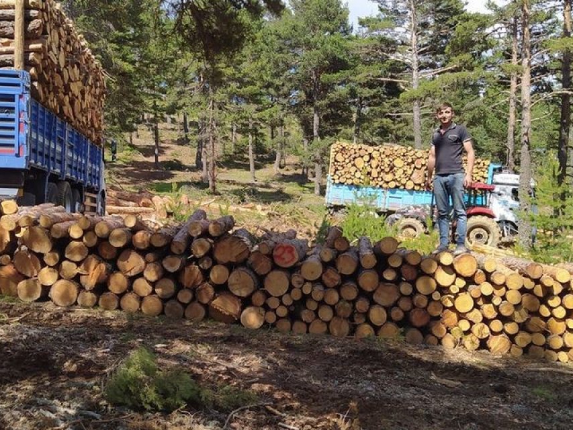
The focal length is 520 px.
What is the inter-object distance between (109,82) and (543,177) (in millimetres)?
17376

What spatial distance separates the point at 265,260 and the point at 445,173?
2627mm

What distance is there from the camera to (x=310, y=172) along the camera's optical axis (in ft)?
146

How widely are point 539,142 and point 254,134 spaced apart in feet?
83.3

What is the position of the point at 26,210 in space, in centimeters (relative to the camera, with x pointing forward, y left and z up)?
(550, 286, 5)

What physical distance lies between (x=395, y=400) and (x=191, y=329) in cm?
211

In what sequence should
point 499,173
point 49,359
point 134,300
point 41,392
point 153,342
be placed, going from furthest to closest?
point 499,173, point 134,300, point 153,342, point 49,359, point 41,392

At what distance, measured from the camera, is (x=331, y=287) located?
5.26 m

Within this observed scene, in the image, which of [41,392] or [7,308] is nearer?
[41,392]

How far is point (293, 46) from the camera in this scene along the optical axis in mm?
35741

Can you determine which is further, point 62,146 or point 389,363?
point 62,146

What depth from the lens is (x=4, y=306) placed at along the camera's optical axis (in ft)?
16.1

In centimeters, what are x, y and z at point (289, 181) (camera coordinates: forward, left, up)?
(4151, -17, 267)

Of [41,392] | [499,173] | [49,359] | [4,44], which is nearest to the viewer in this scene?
[41,392]

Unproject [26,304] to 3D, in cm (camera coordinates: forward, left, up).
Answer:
(509, 265, -91)

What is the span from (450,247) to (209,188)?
79.9 ft

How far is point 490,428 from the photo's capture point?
3.35m

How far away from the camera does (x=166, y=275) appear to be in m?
5.25

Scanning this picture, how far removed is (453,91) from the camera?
1994 centimetres

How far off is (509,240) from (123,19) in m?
11.2

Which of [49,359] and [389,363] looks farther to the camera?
[389,363]

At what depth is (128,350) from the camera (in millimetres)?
3979

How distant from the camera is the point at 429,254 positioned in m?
5.42
